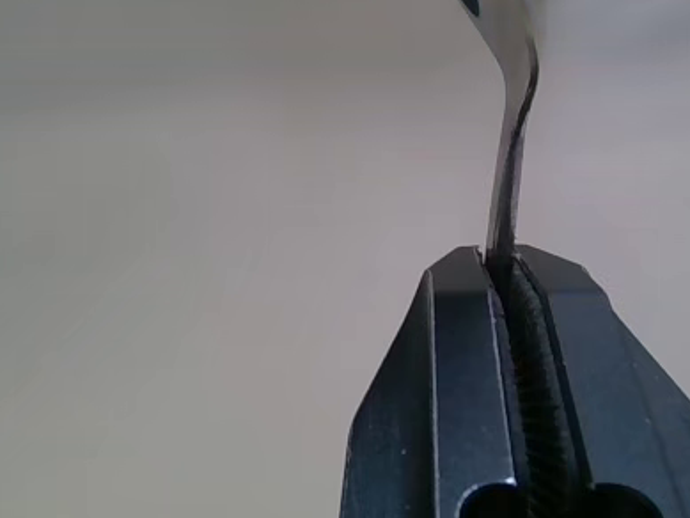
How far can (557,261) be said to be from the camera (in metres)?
0.084

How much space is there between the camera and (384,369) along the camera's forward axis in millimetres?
72

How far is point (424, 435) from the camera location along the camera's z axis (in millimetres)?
63

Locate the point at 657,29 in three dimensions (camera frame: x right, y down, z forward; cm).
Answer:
(9.2, -6.8, 19.6)

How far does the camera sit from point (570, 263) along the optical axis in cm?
8.3

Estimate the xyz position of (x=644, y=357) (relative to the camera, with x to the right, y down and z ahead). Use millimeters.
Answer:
(30, 10, 68)

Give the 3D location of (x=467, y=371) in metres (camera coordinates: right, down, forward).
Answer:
(0.012, 0.011, 0.068)

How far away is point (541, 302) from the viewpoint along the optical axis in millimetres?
74

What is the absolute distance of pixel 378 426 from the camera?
66 mm

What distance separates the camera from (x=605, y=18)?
195 millimetres

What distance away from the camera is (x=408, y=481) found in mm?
61

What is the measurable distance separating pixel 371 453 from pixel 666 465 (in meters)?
0.026

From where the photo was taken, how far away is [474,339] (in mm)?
71
